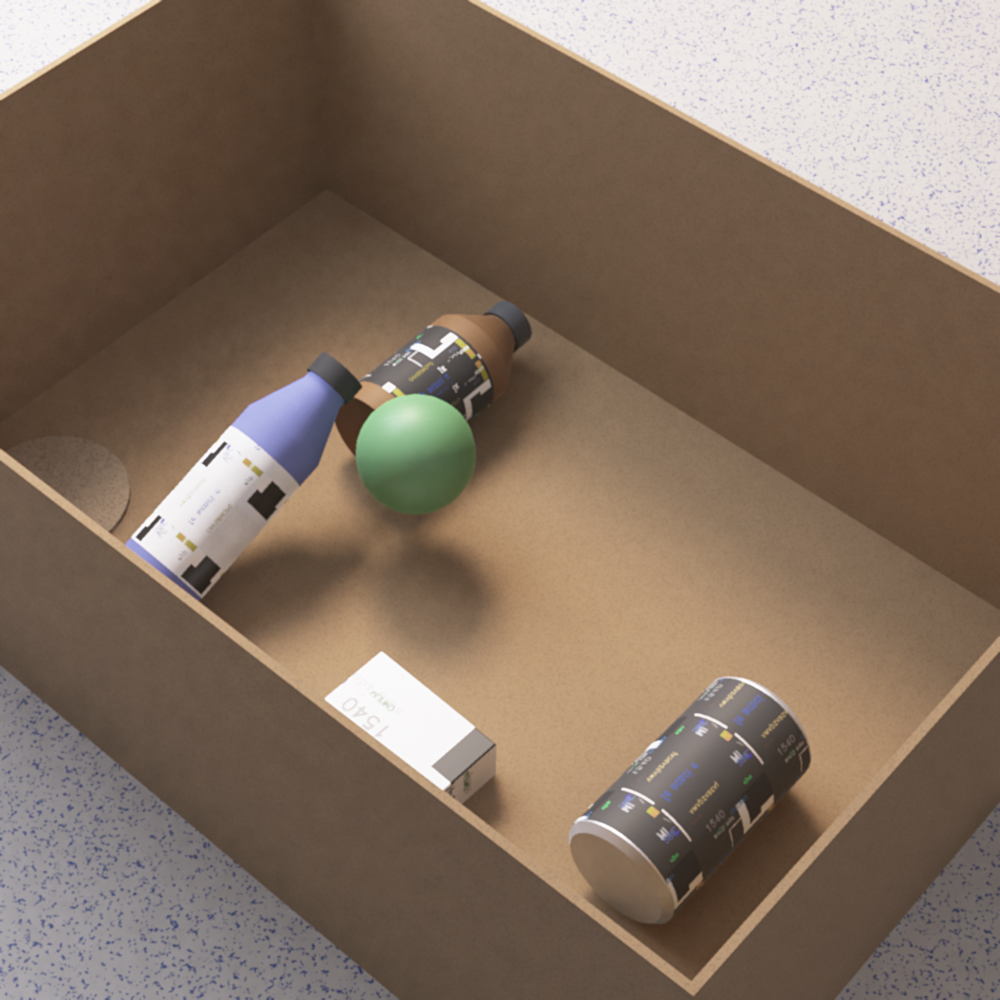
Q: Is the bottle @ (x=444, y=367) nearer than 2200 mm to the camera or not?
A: yep
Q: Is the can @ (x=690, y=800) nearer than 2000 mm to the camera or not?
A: yep
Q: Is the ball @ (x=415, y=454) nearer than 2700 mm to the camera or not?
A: yep
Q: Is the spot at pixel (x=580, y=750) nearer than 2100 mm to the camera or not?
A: yep
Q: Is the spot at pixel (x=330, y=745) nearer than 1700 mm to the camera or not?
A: yep
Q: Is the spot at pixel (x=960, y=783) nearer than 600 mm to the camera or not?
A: nope
